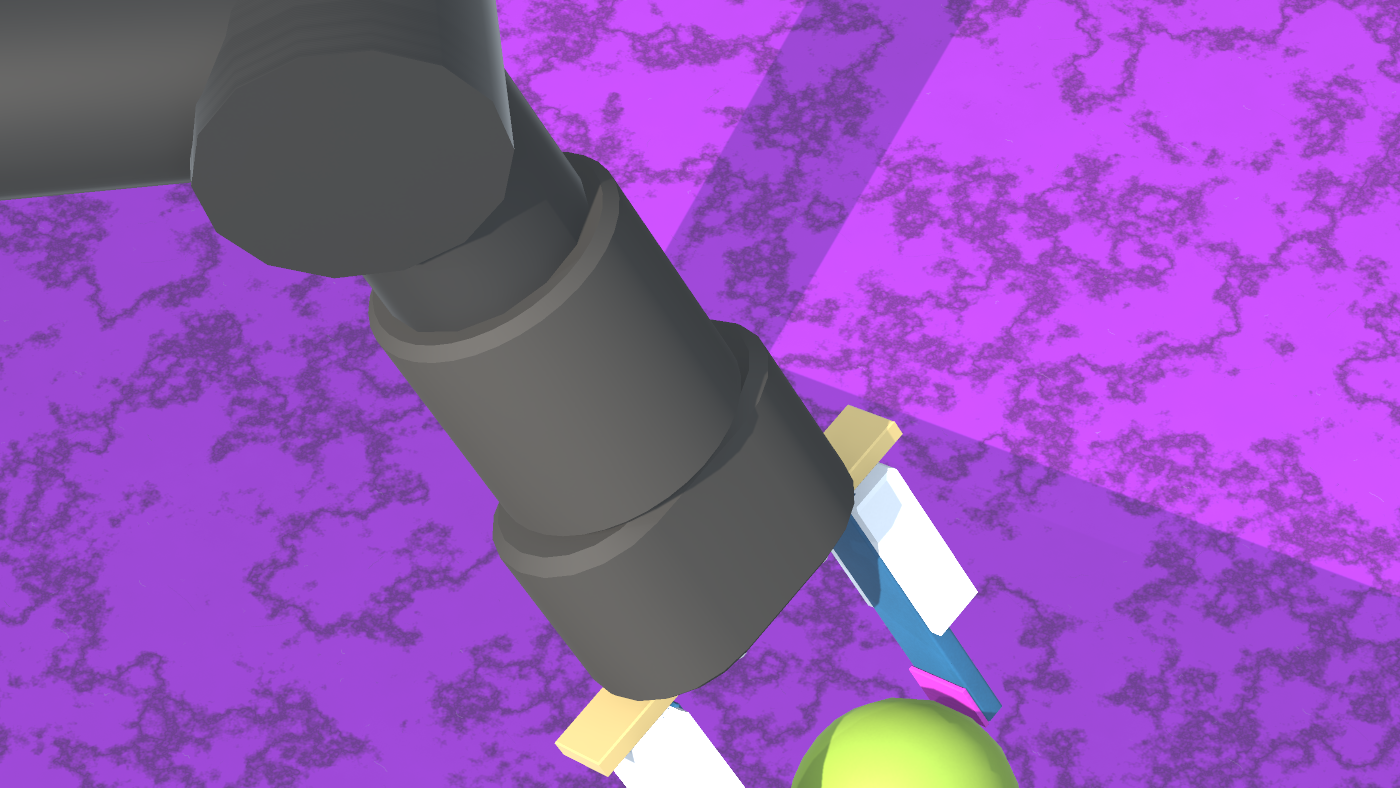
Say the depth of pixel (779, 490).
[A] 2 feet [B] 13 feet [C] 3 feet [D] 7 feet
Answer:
[C]
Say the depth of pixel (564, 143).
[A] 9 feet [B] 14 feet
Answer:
[A]
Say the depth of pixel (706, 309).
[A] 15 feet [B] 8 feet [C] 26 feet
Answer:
[B]
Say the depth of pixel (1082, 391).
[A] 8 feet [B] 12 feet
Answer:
[A]
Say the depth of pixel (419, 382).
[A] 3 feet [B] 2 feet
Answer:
[A]
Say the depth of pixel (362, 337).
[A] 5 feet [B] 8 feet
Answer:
[B]
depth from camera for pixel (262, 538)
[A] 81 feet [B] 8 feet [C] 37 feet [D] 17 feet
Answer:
[B]
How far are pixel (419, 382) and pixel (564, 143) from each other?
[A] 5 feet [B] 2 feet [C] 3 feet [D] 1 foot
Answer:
[A]
